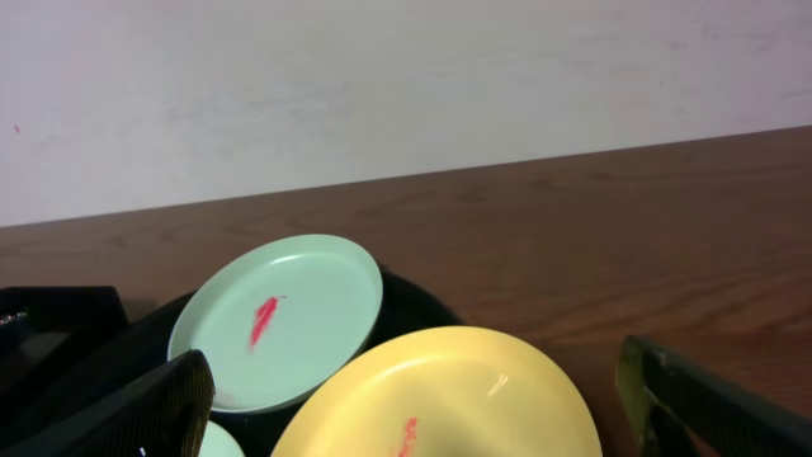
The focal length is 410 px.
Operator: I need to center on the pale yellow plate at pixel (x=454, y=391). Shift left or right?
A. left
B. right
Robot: B
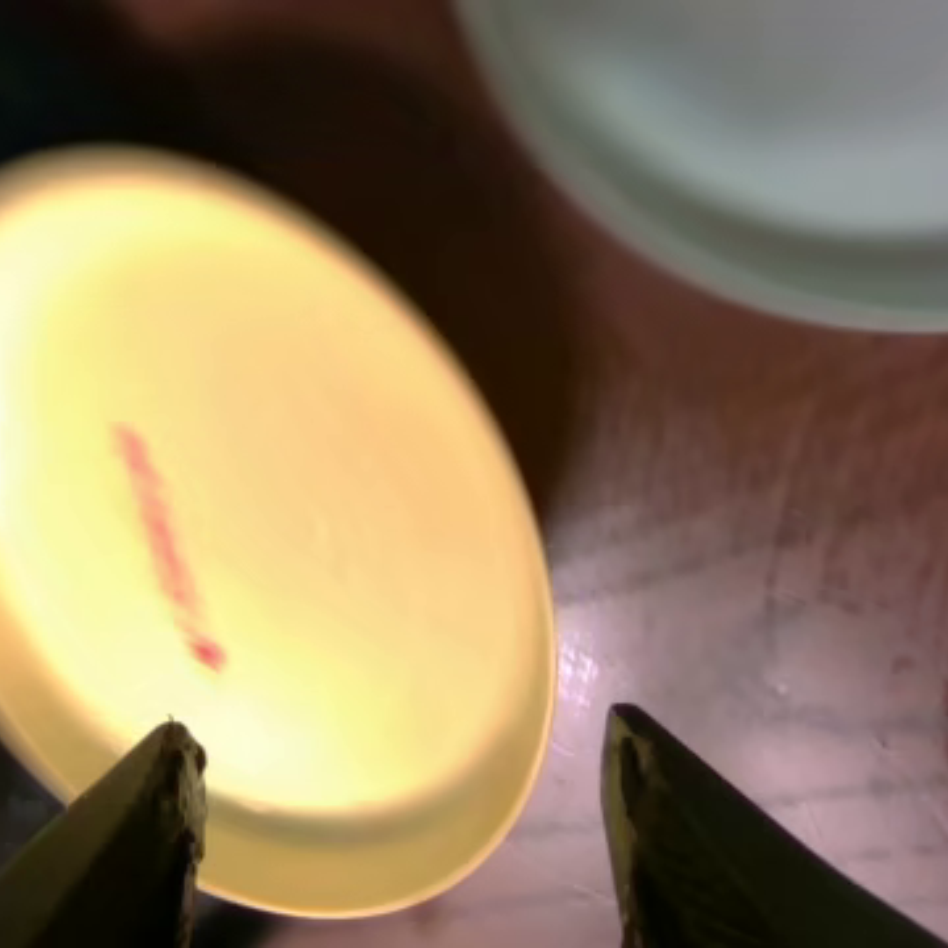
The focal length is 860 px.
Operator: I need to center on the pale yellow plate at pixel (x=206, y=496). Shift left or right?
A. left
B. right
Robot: A
